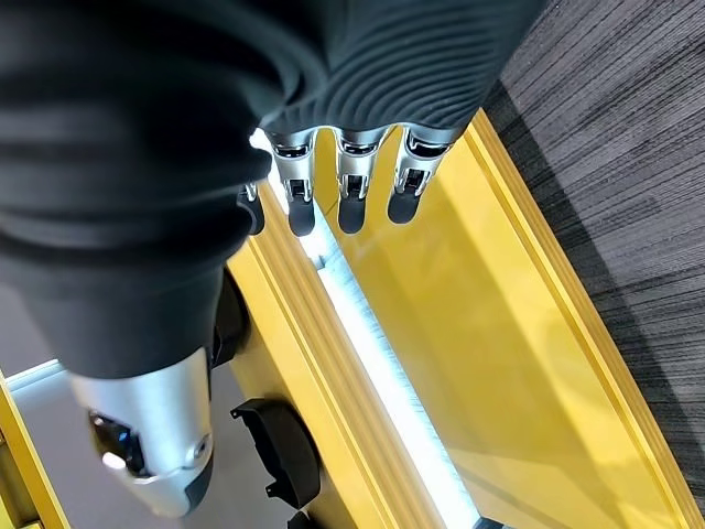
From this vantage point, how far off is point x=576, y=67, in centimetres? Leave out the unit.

50.9

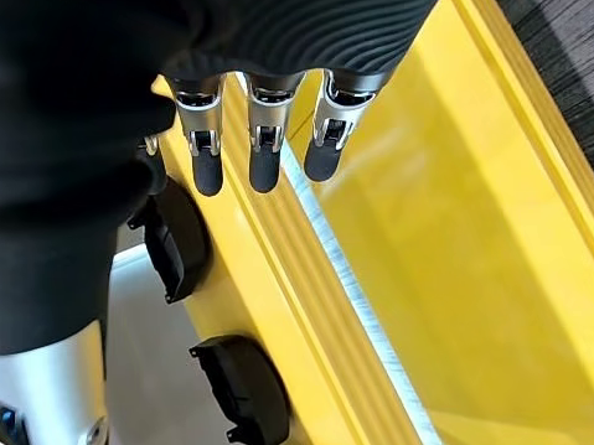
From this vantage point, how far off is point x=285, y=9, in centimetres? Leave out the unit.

7.4

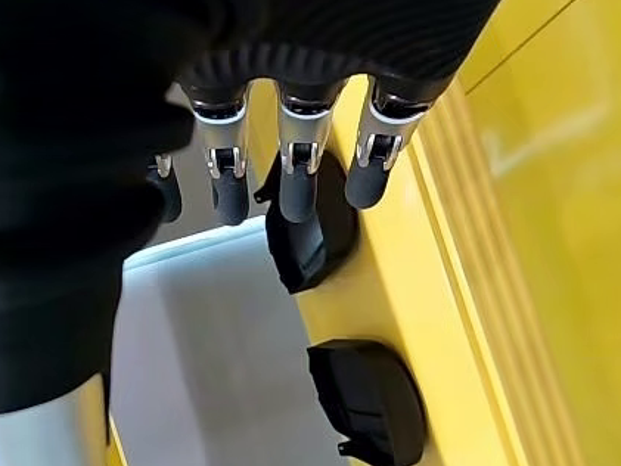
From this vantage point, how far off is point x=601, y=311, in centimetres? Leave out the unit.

65.0

